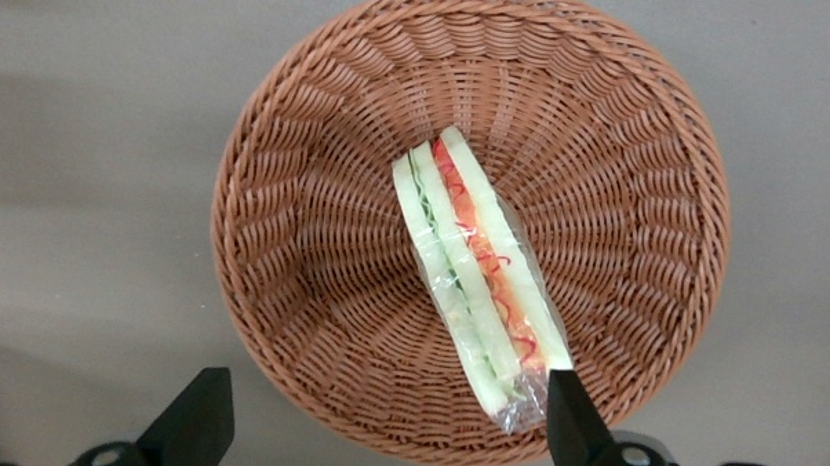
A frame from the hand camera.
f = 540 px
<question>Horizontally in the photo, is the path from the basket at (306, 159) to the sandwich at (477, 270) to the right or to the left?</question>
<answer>Right.</answer>
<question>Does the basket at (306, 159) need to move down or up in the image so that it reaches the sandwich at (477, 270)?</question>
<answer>Down.</answer>
